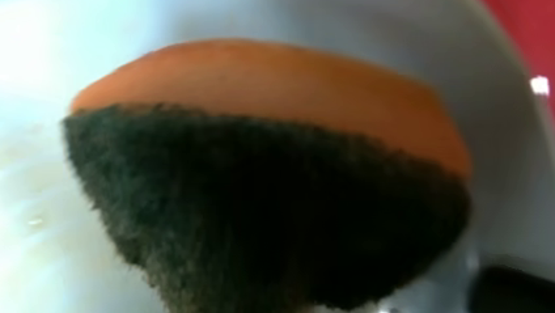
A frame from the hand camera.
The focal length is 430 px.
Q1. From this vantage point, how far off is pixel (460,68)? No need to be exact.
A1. Approximately 10cm

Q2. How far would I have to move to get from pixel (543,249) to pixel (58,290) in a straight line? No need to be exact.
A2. Approximately 11cm

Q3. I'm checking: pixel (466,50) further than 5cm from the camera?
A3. Yes

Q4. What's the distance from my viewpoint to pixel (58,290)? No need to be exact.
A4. Approximately 9cm

